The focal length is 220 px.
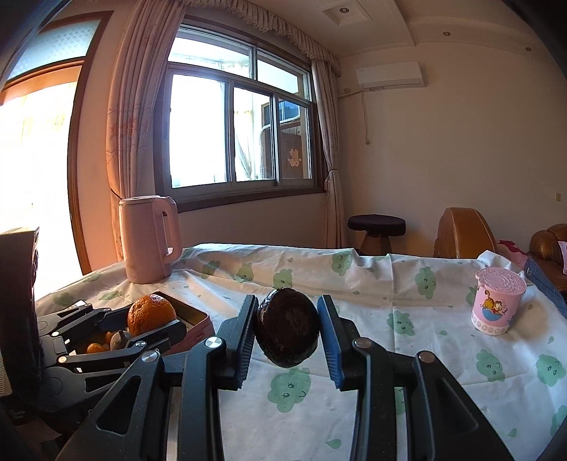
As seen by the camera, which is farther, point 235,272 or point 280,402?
point 235,272

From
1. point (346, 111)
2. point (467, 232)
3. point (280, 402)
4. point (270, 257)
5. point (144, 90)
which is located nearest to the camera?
point (280, 402)

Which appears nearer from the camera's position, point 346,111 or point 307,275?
point 307,275

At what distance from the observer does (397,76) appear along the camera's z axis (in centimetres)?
162.1

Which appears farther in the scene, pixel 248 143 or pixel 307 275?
pixel 248 143

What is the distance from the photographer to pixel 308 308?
10.8 cm

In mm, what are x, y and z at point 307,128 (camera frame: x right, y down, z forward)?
(241, -1284, 2168)

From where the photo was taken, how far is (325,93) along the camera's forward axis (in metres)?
1.973

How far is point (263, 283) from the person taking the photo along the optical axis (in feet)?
1.491

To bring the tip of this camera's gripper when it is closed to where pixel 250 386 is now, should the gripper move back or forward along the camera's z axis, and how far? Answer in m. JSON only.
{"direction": "forward", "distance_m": 0.077}

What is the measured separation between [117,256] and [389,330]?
4.110 feet

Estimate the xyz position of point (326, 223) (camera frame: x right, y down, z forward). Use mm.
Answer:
(458, -232, 2451)

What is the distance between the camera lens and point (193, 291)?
16.95 inches

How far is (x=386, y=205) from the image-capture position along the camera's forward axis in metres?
2.272

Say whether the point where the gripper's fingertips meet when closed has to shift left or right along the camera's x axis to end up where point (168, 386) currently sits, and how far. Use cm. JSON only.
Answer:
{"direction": "left", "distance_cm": 4.6}

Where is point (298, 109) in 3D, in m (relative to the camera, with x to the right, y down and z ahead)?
(0.140, -1.508, 2.099)

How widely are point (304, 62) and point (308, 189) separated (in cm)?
152.9

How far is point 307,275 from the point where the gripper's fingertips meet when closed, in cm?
30.5

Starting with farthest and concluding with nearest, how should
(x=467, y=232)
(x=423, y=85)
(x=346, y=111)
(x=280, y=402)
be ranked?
(x=346, y=111), (x=423, y=85), (x=467, y=232), (x=280, y=402)

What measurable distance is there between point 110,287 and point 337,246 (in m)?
2.252

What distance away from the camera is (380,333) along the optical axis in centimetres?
27.7

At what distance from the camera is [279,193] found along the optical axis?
187.8 centimetres

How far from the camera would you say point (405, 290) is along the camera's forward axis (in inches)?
13.63

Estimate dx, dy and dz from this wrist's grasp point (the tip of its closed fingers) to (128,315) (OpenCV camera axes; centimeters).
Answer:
(-13.2, 2.3, 1.0)

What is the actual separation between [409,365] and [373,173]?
8.433 feet

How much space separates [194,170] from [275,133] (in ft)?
2.870

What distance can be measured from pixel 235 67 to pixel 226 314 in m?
1.993
